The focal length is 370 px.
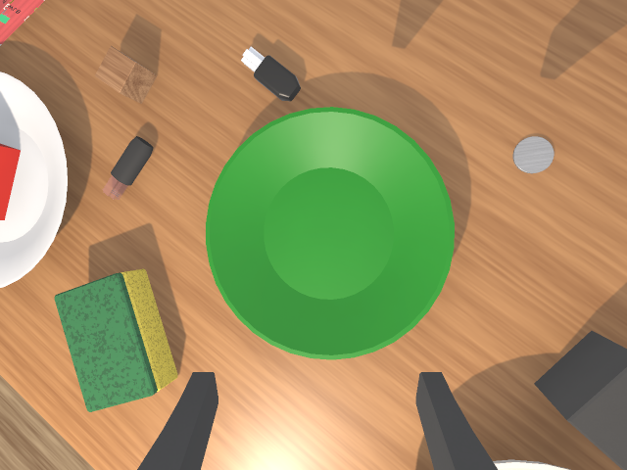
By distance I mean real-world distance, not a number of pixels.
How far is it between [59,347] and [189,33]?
272mm

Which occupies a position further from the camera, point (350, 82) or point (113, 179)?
point (113, 179)

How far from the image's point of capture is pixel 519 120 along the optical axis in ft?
0.765

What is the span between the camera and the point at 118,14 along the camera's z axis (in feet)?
0.954

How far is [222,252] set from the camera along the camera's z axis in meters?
0.257

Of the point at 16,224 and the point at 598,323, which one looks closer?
the point at 598,323

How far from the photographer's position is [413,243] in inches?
9.37

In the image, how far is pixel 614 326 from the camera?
22.5 centimetres

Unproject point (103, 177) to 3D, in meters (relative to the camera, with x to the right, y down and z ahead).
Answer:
(-0.167, -0.046, 0.297)

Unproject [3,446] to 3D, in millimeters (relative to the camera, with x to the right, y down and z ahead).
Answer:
(-416, 284, 500)

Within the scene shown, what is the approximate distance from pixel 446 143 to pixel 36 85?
1.076 feet

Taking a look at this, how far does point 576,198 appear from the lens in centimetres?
22.8

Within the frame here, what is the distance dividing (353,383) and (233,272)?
0.113 metres

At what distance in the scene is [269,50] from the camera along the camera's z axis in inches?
10.47

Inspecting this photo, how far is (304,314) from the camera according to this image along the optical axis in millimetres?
255
